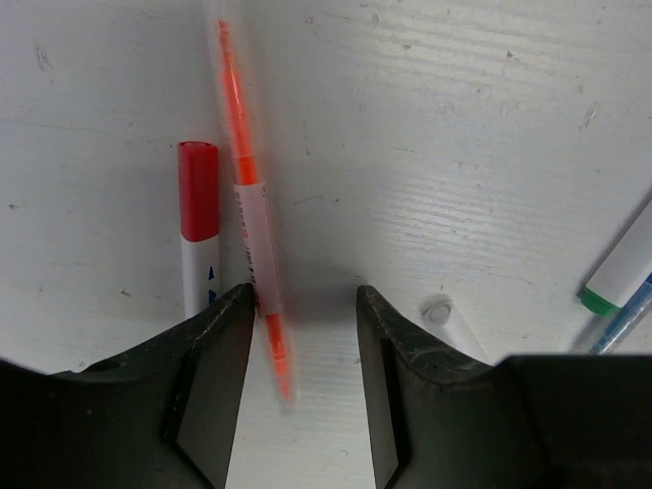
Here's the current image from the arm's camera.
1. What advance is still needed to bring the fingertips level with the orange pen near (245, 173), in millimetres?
The orange pen near (245, 173): 17 millimetres.
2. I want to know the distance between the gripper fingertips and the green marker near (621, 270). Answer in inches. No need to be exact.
Around 4 inches to the green marker near (621, 270).
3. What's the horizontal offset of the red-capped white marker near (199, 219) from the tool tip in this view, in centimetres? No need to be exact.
3 centimetres to the left, more or less.
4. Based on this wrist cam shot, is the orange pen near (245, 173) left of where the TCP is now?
yes
